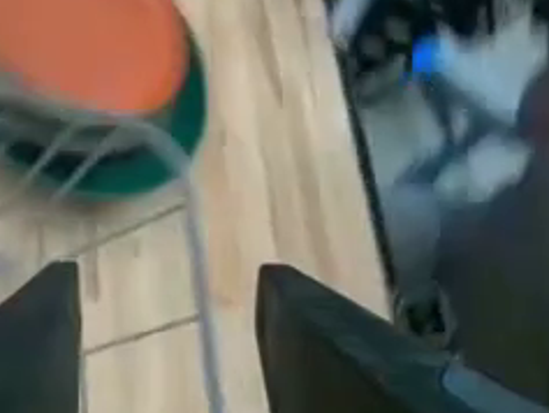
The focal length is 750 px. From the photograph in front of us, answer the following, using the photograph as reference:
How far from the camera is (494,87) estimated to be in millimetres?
1173

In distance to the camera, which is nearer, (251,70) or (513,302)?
(251,70)

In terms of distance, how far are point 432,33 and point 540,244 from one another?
0.30 m

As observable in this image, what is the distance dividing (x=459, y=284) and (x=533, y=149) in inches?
7.89

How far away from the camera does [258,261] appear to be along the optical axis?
62.8 centimetres

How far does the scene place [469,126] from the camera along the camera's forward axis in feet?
3.93

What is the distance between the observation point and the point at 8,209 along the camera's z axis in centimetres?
47.1

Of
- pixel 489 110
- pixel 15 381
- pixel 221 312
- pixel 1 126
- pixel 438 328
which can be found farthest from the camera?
pixel 489 110

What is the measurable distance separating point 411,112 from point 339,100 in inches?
15.80

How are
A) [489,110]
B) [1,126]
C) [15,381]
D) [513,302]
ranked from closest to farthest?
[15,381] < [1,126] < [513,302] < [489,110]

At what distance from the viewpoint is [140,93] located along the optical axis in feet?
1.68

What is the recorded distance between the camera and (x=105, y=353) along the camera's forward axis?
490 millimetres

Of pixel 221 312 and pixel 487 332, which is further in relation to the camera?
pixel 487 332

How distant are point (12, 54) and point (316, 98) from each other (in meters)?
0.39

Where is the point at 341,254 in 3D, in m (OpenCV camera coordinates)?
(0.056, 0.042, 0.711)

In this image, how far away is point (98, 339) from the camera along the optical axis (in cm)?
48.9

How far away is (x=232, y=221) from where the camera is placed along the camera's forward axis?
62.3 cm

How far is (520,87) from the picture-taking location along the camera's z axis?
3.842 feet

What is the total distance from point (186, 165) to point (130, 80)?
8.5cm

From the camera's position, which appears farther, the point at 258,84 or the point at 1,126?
the point at 258,84

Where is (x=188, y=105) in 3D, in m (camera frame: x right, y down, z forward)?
(-0.068, -0.079, 0.587)

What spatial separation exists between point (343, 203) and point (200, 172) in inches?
6.96

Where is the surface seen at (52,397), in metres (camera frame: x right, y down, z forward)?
(-0.022, 0.019, 0.074)
